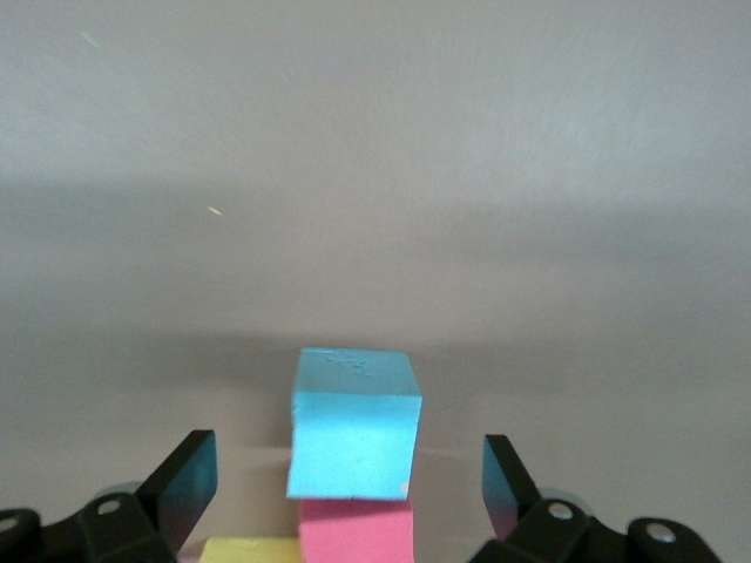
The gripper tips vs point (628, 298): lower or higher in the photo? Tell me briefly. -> In the photo, the gripper tips appear lower than point (628, 298).
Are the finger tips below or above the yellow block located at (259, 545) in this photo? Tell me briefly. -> In the photo, the finger tips are above the yellow block located at (259, 545).
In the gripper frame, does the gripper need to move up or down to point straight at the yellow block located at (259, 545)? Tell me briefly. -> It's down.
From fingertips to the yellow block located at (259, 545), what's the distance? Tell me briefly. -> 6.9 in, roughly.
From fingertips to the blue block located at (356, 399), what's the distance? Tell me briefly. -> 1.8 in, roughly.
